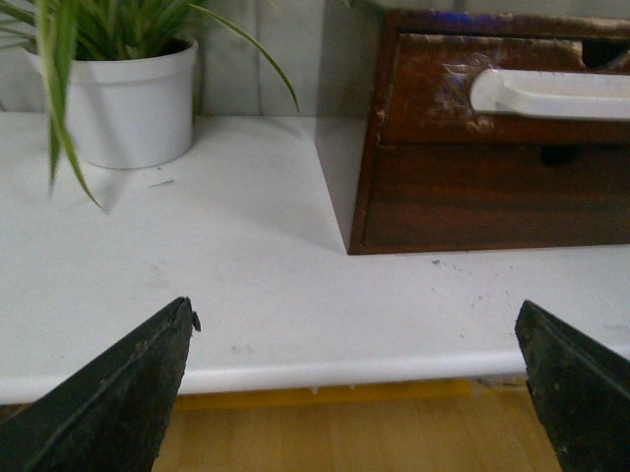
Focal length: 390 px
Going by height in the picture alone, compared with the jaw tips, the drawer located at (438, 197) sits higher.
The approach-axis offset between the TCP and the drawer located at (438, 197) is 24 cm.
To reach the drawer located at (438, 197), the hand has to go right.
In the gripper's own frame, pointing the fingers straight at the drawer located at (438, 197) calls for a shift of 10 cm to the right and 7 cm down.
